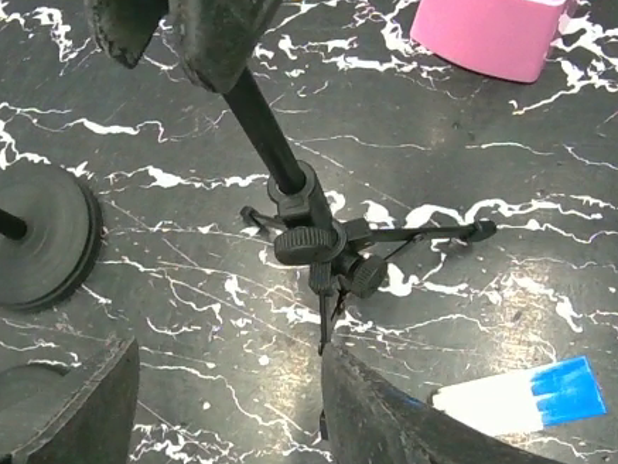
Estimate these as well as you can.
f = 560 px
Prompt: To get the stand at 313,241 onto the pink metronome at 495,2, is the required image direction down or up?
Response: up

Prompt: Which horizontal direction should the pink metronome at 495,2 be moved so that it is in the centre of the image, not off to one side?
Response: left

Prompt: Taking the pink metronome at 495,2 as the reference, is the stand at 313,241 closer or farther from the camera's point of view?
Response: closer

